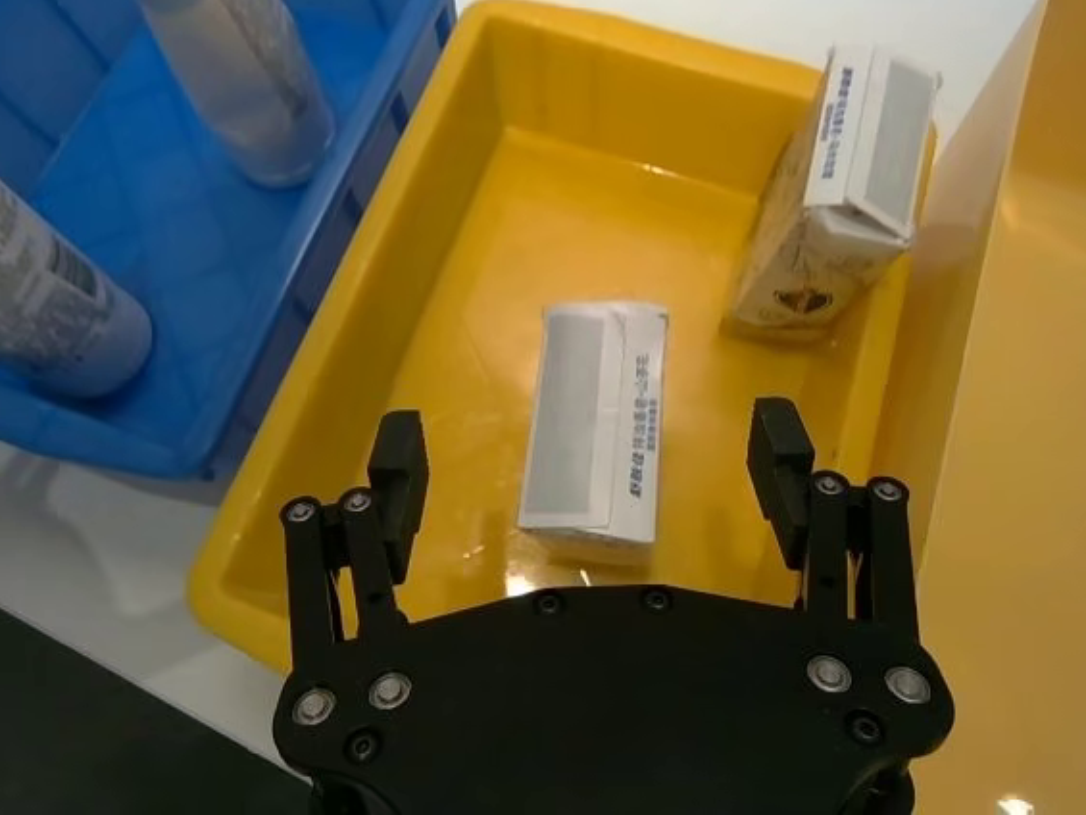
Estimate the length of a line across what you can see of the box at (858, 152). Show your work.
True size ≈ 10.1 cm
Edges: (802, 334), (889, 53)
Size in the image = √((889 − 802)² + (334 − 53)²) = 294 px
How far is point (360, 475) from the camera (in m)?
0.29
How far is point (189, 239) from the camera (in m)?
0.32
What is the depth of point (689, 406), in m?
0.30
